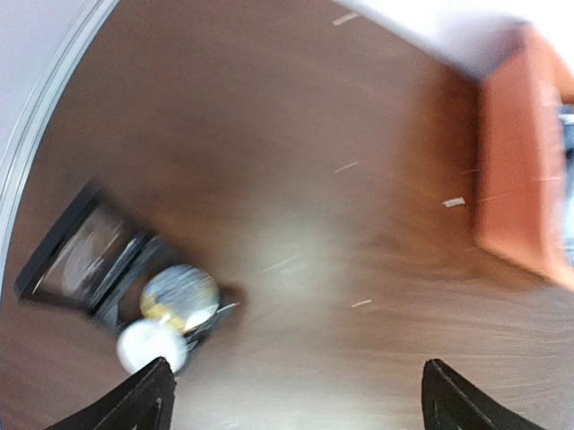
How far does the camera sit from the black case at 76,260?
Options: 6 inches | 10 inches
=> 6 inches
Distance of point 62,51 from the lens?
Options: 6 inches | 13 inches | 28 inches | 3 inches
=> 6 inches
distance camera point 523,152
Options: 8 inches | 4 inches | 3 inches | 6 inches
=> 8 inches
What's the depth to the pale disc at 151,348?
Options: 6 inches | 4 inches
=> 6 inches
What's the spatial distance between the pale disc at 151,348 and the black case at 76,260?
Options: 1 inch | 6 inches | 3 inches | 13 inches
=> 3 inches
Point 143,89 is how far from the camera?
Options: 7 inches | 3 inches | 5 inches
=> 7 inches
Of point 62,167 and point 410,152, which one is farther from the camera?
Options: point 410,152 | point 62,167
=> point 410,152
